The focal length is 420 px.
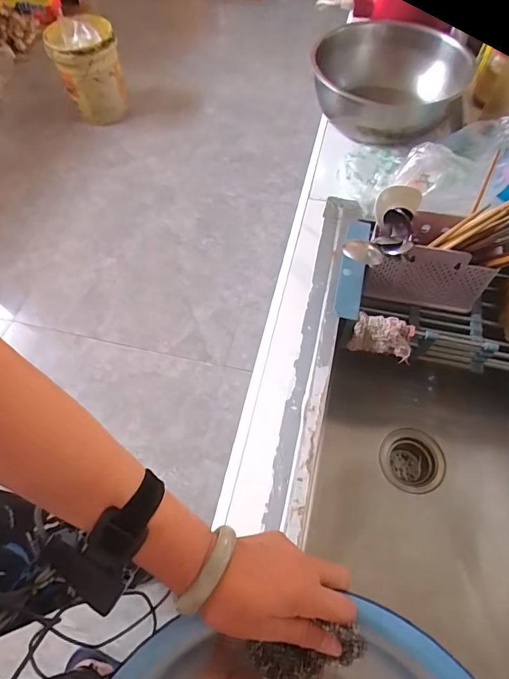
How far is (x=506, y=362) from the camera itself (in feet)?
2.099

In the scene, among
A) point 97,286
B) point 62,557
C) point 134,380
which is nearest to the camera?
point 62,557

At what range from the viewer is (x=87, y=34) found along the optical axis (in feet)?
6.255

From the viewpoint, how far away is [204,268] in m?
1.675

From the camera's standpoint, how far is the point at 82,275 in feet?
5.435

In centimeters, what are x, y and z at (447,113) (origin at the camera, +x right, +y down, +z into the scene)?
(32.7, -38.4, 71.6)

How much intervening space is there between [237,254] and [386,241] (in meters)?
1.092

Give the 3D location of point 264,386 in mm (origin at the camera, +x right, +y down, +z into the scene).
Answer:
(13, 64, 571)

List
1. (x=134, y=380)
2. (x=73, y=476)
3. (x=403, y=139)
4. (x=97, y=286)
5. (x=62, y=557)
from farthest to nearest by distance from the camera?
(x=97, y=286) > (x=134, y=380) > (x=403, y=139) > (x=62, y=557) > (x=73, y=476)

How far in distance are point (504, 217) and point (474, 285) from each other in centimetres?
13.4

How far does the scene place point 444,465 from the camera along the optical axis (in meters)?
0.710

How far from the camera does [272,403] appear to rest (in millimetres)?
565

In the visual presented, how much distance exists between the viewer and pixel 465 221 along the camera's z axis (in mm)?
561

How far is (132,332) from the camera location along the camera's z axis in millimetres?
1546

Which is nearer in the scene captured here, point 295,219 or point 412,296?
point 295,219

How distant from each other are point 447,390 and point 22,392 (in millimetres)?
831

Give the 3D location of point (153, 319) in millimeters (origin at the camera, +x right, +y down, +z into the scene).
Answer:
(-384, -77, 1606)

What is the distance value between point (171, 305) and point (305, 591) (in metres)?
1.377

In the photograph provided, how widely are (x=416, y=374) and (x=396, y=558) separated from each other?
40.0 centimetres

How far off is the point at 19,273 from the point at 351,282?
1.541 meters

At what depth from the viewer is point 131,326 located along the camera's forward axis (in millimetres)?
1577

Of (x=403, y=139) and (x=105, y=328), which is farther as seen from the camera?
(x=105, y=328)

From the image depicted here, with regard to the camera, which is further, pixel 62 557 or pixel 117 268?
pixel 117 268
